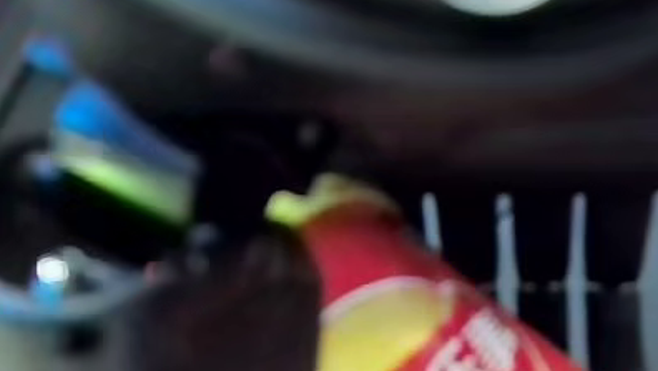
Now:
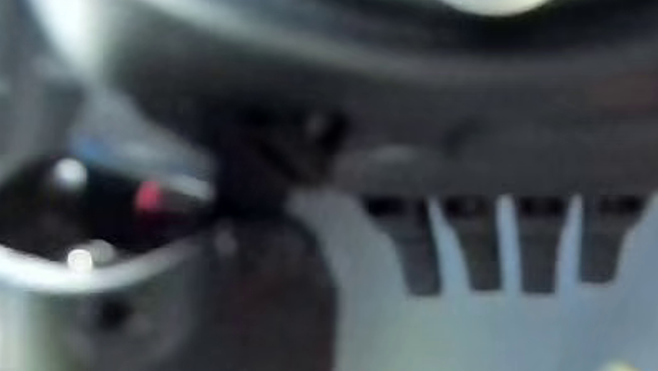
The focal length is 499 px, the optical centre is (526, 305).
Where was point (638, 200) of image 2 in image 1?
on the gripper
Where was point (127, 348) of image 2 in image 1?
on the gripper
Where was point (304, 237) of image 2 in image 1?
on the gripper
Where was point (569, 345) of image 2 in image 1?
hidden
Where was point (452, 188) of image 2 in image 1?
on the gripper
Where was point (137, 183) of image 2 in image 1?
on the gripper
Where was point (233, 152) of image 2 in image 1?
on the gripper
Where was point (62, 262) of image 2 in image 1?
on the gripper
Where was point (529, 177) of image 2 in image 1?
on the gripper
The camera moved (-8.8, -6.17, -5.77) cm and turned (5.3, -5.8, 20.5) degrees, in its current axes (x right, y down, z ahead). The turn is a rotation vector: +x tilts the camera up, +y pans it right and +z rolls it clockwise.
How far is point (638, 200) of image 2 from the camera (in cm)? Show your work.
Match in image 1: it moves with the camera, so can't triangulate
Depth: about 9.9 cm
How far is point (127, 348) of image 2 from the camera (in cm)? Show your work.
Match in image 1: it moves with the camera, so can't triangulate
Depth: about 4.9 cm
